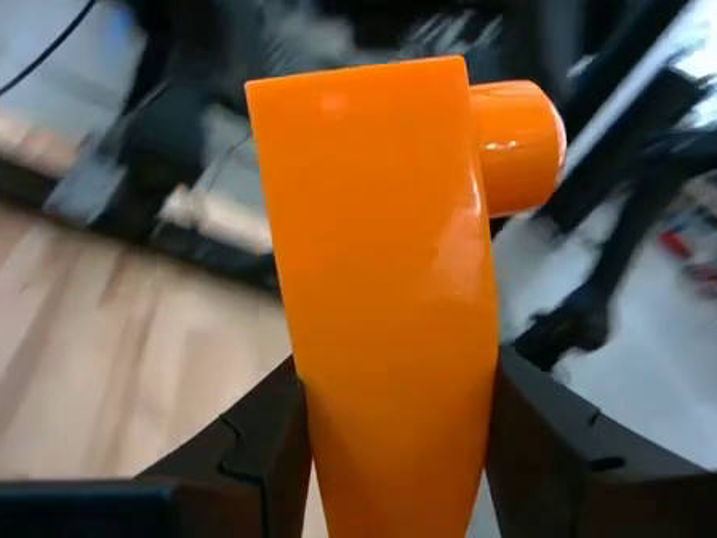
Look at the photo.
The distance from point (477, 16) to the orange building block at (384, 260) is 0.156 m.
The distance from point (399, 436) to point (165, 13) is 0.177 m.
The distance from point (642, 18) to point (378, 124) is 0.531 m.
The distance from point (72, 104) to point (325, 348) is 2.706 m.
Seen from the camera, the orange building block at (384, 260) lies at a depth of 0.091 m.
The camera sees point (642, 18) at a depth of 0.498 m.
